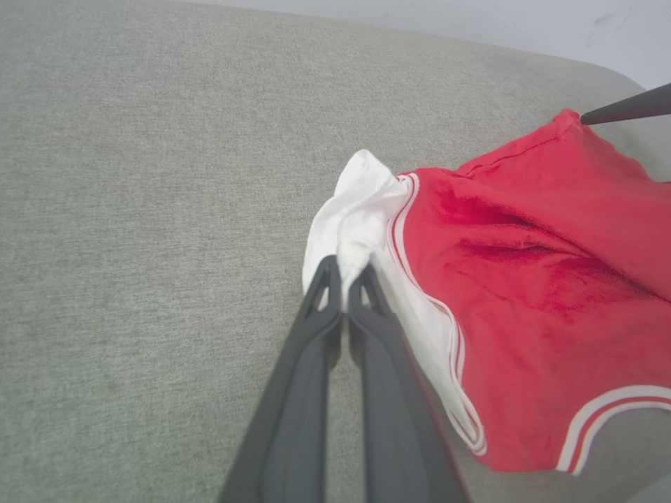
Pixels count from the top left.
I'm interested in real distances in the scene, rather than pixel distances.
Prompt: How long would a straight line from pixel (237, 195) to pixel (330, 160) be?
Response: Around 7.2 cm

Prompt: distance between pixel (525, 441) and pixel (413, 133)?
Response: Around 23.1 cm

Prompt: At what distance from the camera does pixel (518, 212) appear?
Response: Around 22.9 cm

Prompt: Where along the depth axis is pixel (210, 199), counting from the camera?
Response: Around 21.3 cm

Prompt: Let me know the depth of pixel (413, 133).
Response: Around 28.3 cm

